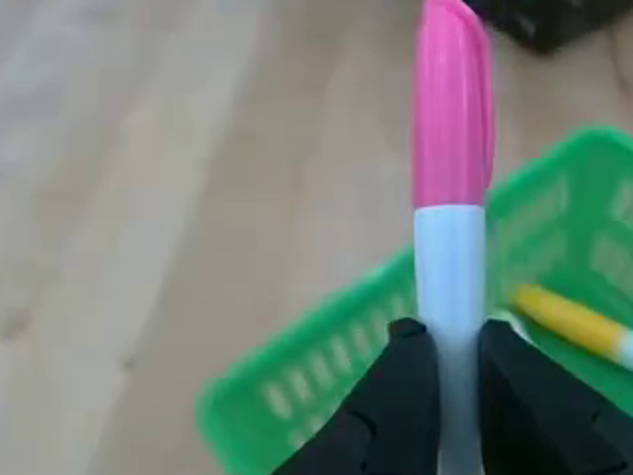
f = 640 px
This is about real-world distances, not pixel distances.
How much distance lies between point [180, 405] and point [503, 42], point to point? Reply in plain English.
About 242 millimeters apart.
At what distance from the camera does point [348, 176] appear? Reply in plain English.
About 279 millimeters.
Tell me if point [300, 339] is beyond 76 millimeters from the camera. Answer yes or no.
Yes
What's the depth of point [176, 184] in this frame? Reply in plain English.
Looks like 290 millimeters.
